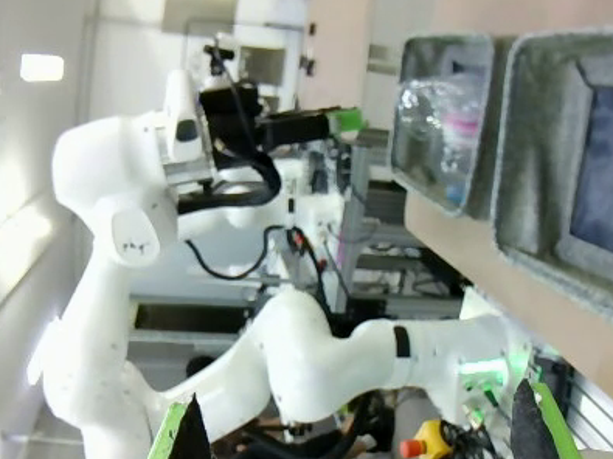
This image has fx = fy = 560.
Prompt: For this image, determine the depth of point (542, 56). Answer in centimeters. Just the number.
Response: 50.7

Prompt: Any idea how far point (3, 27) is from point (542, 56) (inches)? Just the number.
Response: 141.2

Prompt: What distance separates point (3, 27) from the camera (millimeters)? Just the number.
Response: 3130

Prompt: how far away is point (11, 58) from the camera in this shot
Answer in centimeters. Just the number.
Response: 333.1

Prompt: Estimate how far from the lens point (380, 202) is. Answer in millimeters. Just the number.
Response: 2062

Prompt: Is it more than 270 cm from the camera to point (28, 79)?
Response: yes

